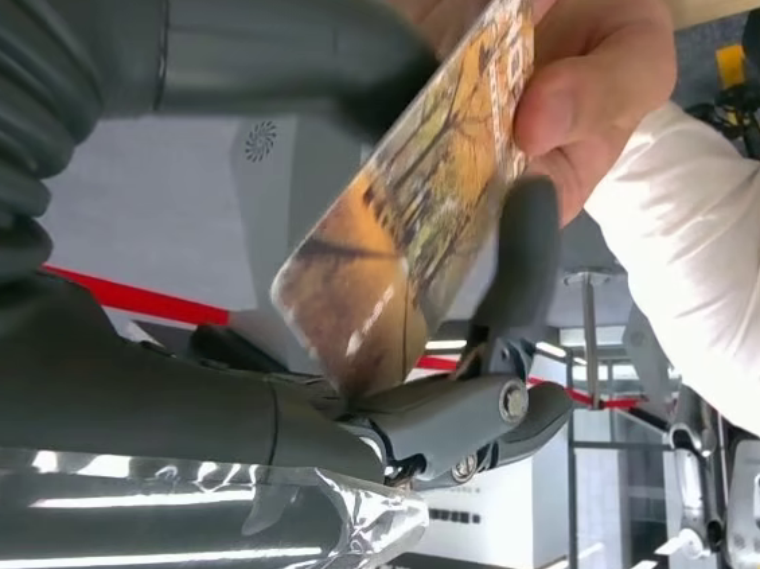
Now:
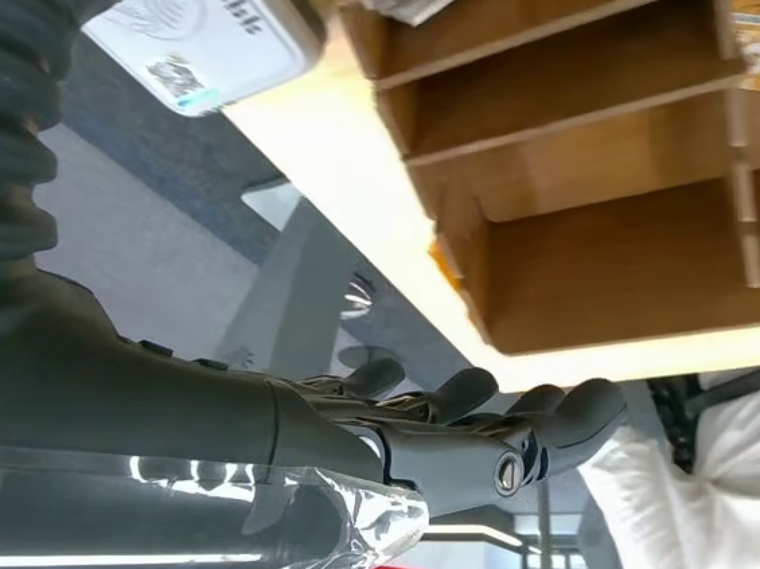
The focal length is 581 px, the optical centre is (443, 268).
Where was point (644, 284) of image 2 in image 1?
out of view
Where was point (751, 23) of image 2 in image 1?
out of view
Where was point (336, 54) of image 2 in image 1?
out of view
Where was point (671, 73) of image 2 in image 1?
out of view
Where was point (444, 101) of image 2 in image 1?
out of view
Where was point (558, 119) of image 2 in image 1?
out of view
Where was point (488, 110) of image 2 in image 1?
out of view
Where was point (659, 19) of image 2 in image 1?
out of view
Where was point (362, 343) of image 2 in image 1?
hidden
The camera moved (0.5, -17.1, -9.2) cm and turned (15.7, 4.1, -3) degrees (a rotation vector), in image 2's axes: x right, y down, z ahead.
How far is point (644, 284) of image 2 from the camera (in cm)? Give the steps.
Match in image 1: out of view, so can't triangulate
Depth ~ 21.0 cm
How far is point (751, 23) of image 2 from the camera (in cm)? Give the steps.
Match in image 1: out of view, so can't triangulate
Depth ~ 18.5 cm
